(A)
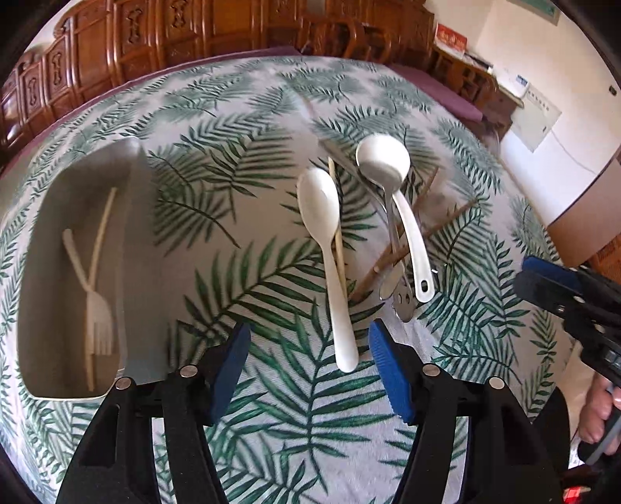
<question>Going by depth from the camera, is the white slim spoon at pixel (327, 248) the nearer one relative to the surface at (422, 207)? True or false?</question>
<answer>True.</answer>
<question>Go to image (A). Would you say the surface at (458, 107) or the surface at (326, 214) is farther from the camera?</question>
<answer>The surface at (458, 107).</answer>
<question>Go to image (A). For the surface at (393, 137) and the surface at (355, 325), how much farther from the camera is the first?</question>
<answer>Around 11.7 centimetres.</answer>
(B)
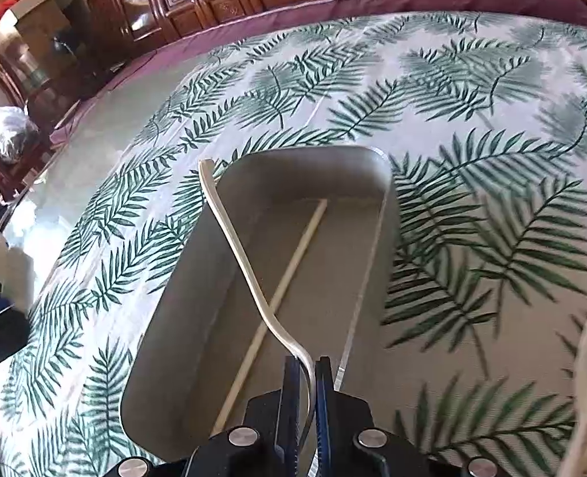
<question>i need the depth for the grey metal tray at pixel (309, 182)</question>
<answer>Around 25.7 centimetres.</answer>
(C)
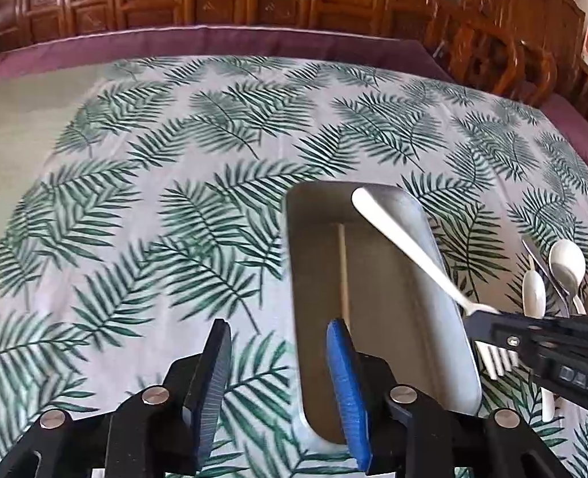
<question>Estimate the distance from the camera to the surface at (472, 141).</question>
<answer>Around 48.7 centimetres.</answer>
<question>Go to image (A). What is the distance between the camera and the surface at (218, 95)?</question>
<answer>Around 28.3 centimetres.</answer>
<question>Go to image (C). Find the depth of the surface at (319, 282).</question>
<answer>Around 29.4 centimetres.</answer>
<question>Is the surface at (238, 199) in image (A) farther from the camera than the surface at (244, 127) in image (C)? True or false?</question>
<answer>False.</answer>
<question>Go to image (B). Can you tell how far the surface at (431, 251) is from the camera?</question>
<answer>Around 21.8 centimetres.</answer>
